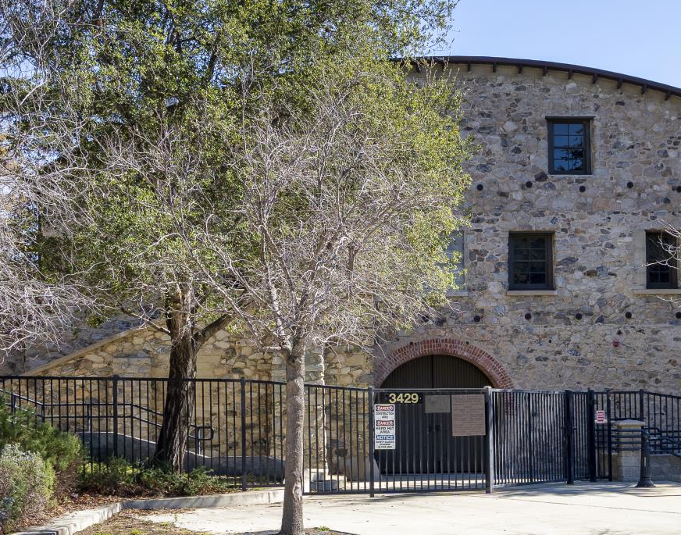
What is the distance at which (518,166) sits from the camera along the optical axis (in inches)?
1081

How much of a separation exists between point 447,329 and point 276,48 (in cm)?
1138

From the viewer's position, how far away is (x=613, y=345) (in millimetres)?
27268

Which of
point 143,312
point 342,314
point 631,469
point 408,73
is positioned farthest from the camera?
point 408,73

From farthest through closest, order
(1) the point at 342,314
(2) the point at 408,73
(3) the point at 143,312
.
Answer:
(2) the point at 408,73 > (3) the point at 143,312 > (1) the point at 342,314

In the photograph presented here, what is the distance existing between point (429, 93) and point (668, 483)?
27.6ft

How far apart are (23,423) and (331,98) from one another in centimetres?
615

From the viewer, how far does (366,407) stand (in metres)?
22.2

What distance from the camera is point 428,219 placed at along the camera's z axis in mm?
18249

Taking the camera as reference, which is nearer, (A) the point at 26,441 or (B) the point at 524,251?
(A) the point at 26,441

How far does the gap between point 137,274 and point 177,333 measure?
1937 mm

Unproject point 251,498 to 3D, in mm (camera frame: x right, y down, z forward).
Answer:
(-1266, 3327, 17197)

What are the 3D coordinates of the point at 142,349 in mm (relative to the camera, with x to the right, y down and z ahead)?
(-3828, 1576, 23095)

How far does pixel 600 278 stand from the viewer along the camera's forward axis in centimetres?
2734

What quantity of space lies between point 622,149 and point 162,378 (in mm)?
13512

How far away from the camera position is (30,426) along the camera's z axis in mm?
16321

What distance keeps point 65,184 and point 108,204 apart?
69 centimetres

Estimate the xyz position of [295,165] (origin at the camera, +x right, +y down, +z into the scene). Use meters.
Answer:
(-0.54, -1.25, 14.27)

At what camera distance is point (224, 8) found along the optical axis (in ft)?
55.4

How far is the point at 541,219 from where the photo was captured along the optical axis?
2746 cm

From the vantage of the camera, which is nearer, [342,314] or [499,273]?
[342,314]

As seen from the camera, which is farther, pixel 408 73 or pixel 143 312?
pixel 408 73

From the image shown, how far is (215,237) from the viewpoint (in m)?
15.2
